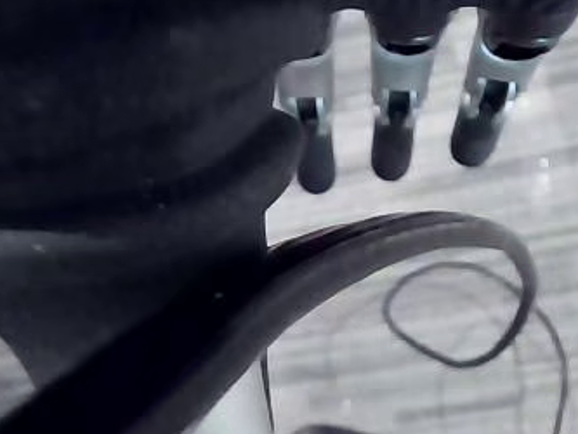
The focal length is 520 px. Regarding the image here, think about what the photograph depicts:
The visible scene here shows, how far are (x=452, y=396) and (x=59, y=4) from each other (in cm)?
57.9

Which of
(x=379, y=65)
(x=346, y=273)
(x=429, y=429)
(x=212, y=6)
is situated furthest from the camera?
(x=429, y=429)

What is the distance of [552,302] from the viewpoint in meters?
0.54

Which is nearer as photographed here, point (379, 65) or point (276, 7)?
point (276, 7)

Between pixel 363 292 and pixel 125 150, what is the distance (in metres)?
0.59

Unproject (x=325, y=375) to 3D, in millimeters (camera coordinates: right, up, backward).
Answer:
(42, -187, -603)

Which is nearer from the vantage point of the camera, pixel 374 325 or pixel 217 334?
pixel 217 334

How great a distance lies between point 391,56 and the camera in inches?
5.73

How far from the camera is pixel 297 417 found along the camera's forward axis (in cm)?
59.8

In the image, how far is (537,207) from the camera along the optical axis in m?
0.58

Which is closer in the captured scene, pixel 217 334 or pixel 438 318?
pixel 217 334

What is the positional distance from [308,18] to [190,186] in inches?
0.94

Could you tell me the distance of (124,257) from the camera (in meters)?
0.06

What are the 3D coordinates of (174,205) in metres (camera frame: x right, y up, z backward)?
(-0.012, 0.001, -0.059)

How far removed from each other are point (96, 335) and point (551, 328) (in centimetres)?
57.0

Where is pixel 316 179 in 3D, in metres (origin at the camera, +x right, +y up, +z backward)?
(0.011, 0.013, -0.193)

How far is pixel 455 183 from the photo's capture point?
0.63 meters

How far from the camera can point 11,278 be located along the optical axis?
0.204 feet

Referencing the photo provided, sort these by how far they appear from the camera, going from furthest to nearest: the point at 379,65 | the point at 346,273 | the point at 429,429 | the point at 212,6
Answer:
1. the point at 429,429
2. the point at 379,65
3. the point at 346,273
4. the point at 212,6

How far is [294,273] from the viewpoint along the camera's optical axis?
82 millimetres

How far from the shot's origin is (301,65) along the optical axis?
0.15 m

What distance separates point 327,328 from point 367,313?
2.05 inches

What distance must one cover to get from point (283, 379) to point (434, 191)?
293 mm
